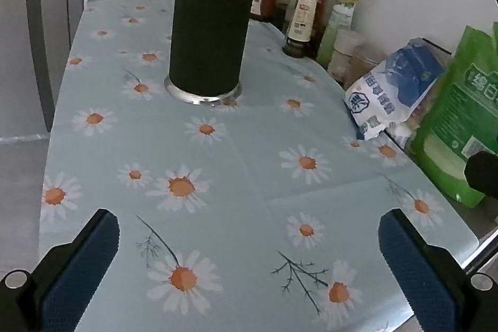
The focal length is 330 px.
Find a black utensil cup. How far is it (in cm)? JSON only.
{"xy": [210, 18], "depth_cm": 39.8}
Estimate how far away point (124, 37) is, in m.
0.611
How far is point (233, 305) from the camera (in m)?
0.235
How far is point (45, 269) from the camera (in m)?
0.069
